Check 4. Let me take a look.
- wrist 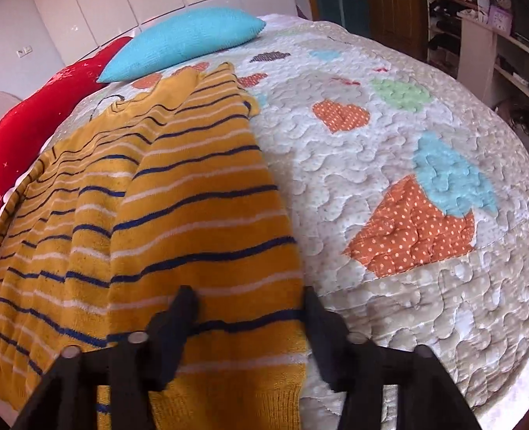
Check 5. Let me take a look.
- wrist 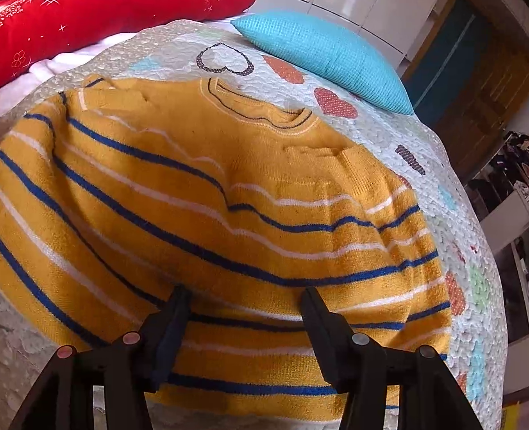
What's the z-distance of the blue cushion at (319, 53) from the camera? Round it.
41 cm.
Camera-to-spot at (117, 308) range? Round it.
9 cm, roughly.
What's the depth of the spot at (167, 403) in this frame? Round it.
About 8 cm.
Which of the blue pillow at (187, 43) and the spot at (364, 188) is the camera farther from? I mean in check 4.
The blue pillow at (187, 43), it's more distant.
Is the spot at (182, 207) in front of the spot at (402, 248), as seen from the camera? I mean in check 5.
yep
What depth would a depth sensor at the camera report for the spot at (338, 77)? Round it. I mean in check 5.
Maybe 45 cm.
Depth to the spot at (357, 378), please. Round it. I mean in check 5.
It's about 6 cm away.
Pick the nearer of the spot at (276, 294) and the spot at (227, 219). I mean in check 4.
The spot at (276, 294), by the look of it.
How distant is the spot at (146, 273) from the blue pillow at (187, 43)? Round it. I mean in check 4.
About 57 cm apart.
